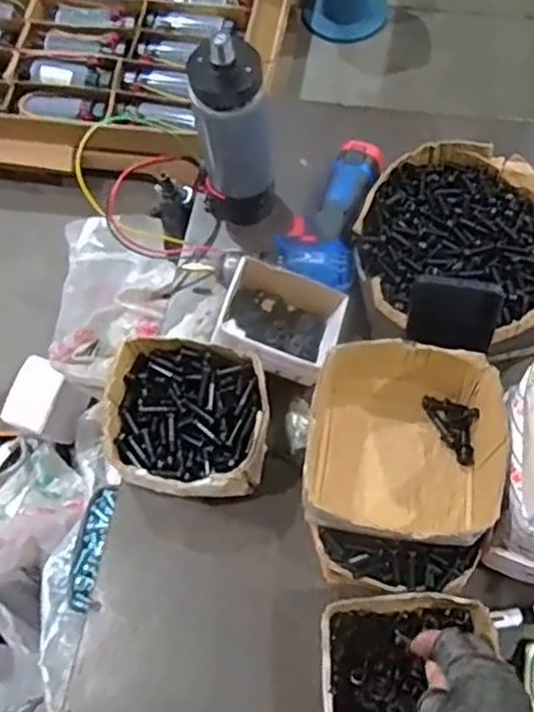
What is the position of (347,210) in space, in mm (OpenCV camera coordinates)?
(90, -163, 762)

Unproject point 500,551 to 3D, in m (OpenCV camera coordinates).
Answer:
(0.193, 0.162, 0.560)

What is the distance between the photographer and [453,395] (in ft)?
1.953

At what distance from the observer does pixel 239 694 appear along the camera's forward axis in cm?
62.2

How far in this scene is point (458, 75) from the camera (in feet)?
4.904

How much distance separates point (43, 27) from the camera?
160.0 centimetres

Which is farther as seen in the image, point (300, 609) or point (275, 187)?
point (275, 187)

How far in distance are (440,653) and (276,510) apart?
0.217 meters

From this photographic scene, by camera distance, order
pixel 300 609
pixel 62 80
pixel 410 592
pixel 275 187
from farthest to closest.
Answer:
pixel 62 80 > pixel 275 187 > pixel 300 609 > pixel 410 592

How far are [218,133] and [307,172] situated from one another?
0.548ft

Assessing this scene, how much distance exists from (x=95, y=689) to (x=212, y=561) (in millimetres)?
149

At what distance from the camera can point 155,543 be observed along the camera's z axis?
0.663 m

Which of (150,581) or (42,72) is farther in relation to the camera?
(42,72)

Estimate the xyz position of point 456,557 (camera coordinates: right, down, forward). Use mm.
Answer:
(157, 167, 562)

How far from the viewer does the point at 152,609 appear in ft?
2.130

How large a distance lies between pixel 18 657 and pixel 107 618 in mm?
560

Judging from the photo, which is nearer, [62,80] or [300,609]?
[300,609]

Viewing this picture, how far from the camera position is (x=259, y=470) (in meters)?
0.686

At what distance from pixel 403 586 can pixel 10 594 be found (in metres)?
0.857

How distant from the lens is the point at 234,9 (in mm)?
1595

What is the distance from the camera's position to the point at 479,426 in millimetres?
575

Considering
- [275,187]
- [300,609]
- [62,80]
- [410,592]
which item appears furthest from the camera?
[62,80]

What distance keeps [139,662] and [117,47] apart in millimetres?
1361
